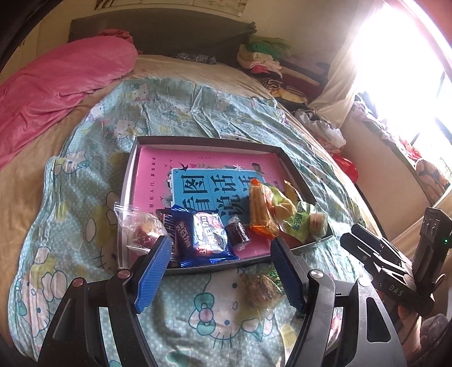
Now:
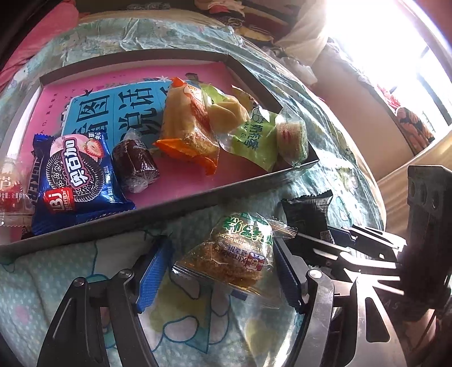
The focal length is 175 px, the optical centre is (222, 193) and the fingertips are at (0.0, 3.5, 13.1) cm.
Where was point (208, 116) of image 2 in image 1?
[274, 209]
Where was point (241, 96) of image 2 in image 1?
[290, 191]
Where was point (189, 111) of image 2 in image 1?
[266, 208]
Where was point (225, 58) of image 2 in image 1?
[277, 150]
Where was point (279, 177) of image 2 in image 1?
[308, 246]
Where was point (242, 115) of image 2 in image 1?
[292, 210]
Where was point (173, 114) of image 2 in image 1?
[256, 208]
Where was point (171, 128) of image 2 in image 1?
[256, 217]
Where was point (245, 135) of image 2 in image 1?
[292, 221]
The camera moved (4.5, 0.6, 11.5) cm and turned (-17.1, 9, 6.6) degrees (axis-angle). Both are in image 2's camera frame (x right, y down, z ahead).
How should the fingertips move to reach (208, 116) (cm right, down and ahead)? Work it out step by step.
Same point in image 1: (274, 209)
Lens distortion: too large to triangulate
Depth by eye ≈ 12.5 cm
Right of the camera ≈ -1.1 cm
Down from the camera ≈ -6.0 cm
Offset = (right, down, depth) - fingertips = (-1.1, -6.0, 12.5) - (0.0, 3.5, 13.1) = (-1.1, -9.5, -0.6) cm
Between the fingers? no
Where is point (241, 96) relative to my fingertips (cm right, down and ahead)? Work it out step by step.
Same point in image 1: (290, 191)
Lens distortion: too large to triangulate
Depth by eye ≈ 17.4 cm
Right of the camera ≈ 2.1 cm
Down from the camera ≈ -10.9 cm
Offset = (right, down, depth) - fingertips = (2.1, -10.9, 17.4) - (0.0, 3.5, 13.1) = (2.1, -14.4, 4.3) cm
Between the fingers? no
